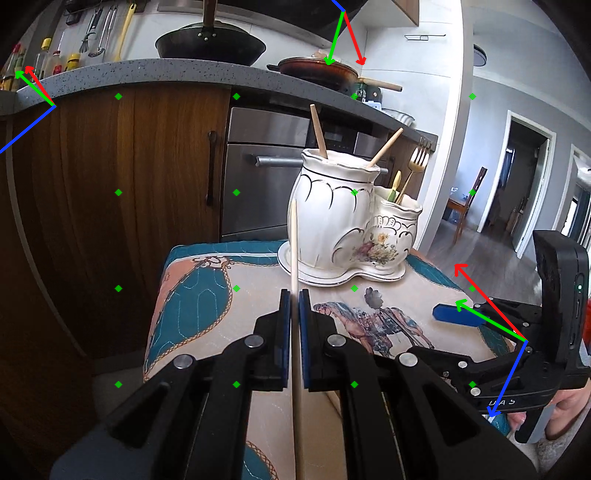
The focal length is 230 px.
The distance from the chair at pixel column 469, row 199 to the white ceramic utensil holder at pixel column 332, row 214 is 2365 millimetres.
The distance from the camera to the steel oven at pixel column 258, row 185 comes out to 501 millimetres.
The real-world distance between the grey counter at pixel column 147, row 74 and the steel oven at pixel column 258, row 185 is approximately 341 millimetres.
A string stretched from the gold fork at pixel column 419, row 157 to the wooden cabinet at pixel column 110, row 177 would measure 518 millimetres.
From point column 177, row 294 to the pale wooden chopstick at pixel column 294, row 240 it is 151 millimetres.
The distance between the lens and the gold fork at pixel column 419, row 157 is 291 millimetres.
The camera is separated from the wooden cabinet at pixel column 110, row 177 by 297 millimetres.
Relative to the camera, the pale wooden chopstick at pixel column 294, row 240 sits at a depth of 150 millimetres.
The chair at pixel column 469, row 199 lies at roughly 1756 millimetres from the camera.
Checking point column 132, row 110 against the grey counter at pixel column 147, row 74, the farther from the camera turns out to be point column 132, row 110.
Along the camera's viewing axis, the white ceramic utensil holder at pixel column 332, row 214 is 211 millimetres out.
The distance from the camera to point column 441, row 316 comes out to 190 millimetres.
